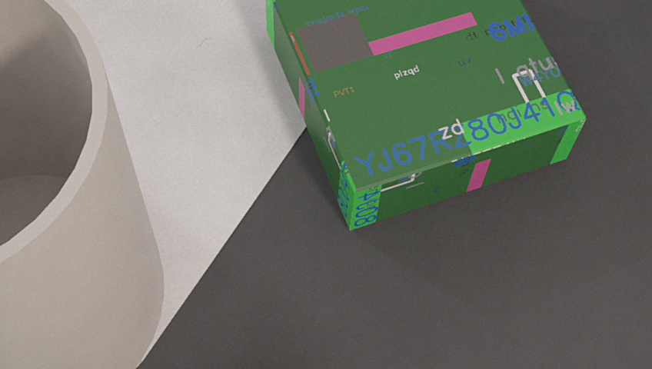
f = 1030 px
How far would I have to move to get from the surface at (354,79) to the surface at (457,64) in a straight line? [mm] No need to be exact. 32
Which is closer to the camera if you compare the surface at (597,84) and the surface at (72,54)? surface at (72,54)
The surface at (161,61) is how far from the camera? [mm] No need to be exact. 337
